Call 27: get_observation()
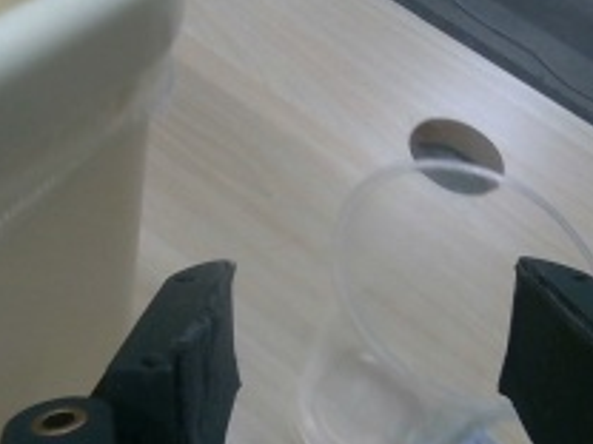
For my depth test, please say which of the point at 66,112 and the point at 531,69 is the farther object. The point at 531,69.
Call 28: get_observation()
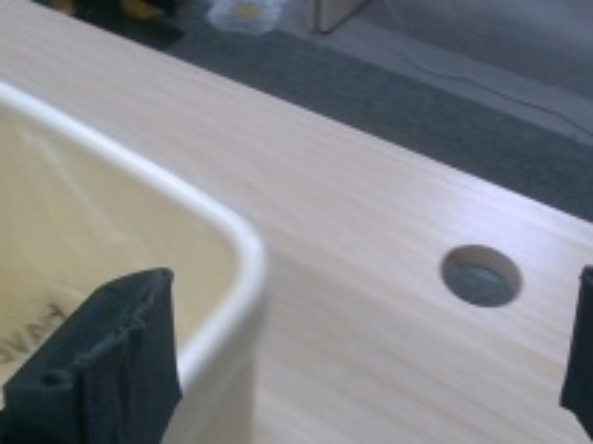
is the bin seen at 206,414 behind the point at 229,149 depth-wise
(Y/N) N.
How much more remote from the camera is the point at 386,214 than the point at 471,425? 10.4 cm.
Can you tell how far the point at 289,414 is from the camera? 30.4 cm.
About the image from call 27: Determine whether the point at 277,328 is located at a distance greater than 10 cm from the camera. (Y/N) Y.
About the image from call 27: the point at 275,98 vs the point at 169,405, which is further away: The point at 275,98.
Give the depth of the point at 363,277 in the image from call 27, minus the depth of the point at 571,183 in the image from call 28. -116.8 cm.
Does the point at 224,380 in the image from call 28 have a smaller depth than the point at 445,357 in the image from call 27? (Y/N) Y.
